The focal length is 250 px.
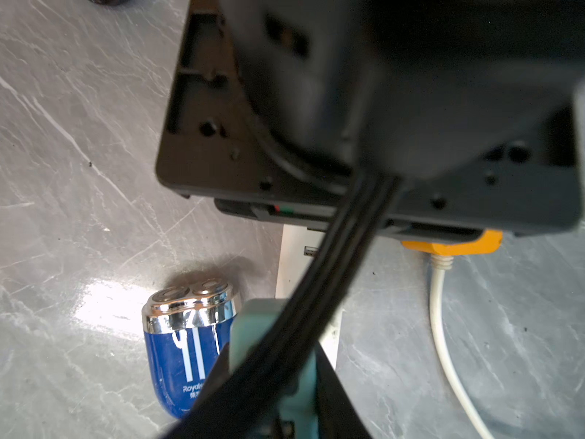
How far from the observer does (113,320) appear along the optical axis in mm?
153

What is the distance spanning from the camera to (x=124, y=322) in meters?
0.154

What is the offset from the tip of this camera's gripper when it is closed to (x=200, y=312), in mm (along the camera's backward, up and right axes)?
(-36, 1, -43)

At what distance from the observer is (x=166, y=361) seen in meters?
0.131

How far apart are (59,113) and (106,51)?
48 millimetres

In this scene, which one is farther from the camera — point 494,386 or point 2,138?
point 494,386

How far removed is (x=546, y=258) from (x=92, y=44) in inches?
14.09

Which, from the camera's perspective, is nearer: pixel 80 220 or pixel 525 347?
pixel 80 220

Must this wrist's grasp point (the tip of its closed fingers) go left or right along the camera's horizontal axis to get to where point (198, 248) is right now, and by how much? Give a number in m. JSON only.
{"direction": "left", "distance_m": 0.056}

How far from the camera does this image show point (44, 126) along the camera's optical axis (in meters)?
0.140

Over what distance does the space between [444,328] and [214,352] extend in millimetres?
170

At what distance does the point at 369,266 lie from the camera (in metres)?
0.185

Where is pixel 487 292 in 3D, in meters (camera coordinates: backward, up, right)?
(-0.204, -0.052, 0.149)

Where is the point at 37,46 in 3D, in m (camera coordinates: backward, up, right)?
(-0.138, 0.100, -0.159)

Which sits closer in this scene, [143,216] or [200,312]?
[200,312]

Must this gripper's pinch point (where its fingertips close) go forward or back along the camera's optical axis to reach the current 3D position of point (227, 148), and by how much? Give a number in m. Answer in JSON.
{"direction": "back", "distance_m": 0.032}

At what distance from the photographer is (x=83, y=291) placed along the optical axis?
149mm

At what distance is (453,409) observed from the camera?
202mm

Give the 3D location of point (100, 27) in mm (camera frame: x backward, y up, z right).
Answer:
(-144, 114, -122)

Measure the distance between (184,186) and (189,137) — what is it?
0.013 metres

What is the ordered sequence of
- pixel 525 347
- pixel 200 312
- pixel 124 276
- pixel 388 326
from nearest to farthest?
pixel 200 312
pixel 124 276
pixel 388 326
pixel 525 347

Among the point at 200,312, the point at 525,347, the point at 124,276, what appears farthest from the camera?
the point at 525,347

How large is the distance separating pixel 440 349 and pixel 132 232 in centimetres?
23.0

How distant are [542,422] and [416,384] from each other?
0.114 meters

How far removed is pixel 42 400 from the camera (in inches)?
5.79

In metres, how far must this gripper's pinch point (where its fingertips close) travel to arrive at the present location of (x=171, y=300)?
0.073

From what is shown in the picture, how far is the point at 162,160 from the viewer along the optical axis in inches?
2.51
